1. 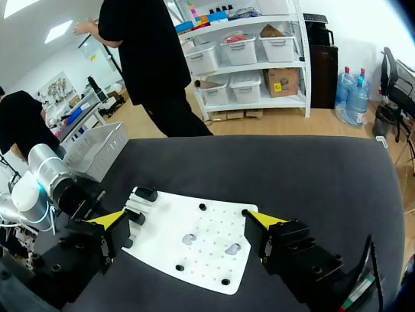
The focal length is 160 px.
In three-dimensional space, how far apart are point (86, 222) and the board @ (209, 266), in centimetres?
21.9

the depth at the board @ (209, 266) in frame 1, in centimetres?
21.3

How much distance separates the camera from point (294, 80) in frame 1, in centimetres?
129.8

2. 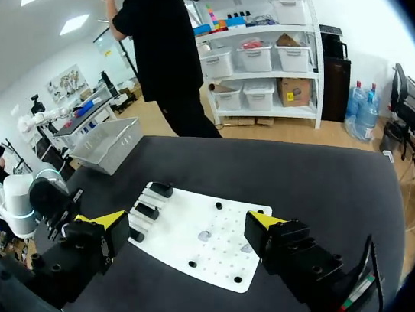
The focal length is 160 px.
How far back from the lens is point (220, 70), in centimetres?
132.5

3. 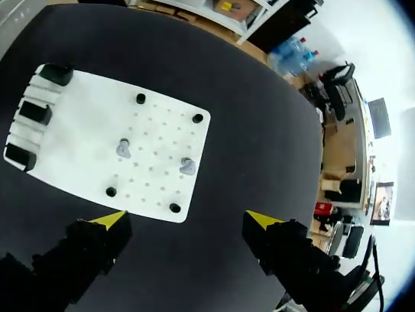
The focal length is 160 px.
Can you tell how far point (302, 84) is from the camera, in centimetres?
165.0

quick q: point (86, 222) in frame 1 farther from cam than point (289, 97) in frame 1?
No

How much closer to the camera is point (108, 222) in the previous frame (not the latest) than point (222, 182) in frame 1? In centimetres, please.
24.7

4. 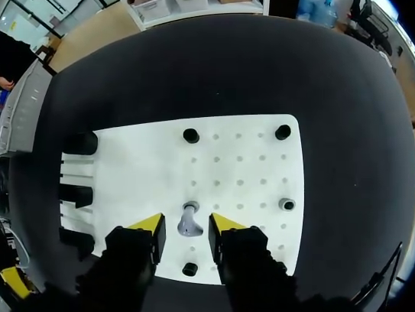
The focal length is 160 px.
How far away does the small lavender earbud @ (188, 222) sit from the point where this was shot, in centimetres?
10.1

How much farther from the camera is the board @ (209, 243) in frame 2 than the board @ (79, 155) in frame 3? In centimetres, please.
10.1

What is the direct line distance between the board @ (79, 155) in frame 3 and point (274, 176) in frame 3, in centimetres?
30.8

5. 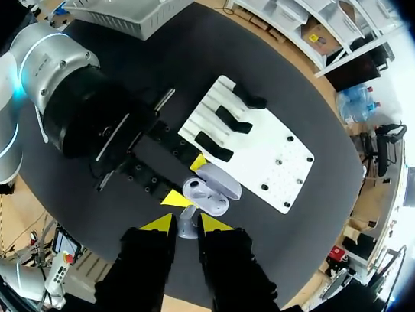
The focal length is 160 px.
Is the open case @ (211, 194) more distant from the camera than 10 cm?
Yes

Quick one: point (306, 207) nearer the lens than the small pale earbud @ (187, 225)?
No

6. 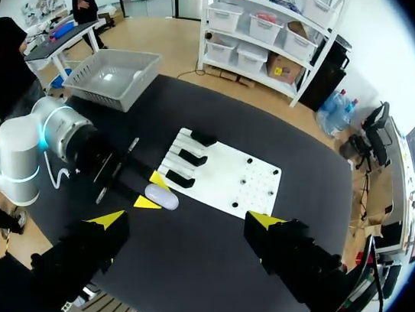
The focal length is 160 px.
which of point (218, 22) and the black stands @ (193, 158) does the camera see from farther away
point (218, 22)

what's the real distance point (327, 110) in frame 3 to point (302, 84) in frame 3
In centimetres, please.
50.4

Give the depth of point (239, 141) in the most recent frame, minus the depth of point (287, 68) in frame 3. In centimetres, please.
-87.7

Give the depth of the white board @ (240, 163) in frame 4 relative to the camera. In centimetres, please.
13.3

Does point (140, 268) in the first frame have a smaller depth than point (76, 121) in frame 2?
Yes

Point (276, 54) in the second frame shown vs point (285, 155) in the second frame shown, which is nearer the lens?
point (285, 155) in the second frame shown

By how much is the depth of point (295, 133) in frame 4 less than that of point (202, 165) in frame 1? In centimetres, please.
24.3

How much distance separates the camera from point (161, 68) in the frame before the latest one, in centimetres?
28.1

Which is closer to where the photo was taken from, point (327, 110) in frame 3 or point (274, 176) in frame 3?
point (274, 176) in frame 3

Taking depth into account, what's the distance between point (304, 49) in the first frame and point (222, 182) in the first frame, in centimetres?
135.3

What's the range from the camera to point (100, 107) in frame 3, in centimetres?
16.4

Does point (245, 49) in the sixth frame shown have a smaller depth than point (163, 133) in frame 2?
Yes

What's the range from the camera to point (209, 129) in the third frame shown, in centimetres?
22.9

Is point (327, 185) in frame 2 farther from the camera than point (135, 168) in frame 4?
Yes

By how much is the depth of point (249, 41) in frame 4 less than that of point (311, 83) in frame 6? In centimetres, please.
122.0

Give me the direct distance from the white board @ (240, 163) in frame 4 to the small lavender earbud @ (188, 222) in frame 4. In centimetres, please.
6.4

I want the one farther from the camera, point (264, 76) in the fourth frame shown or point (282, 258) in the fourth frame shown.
point (264, 76) in the fourth frame shown

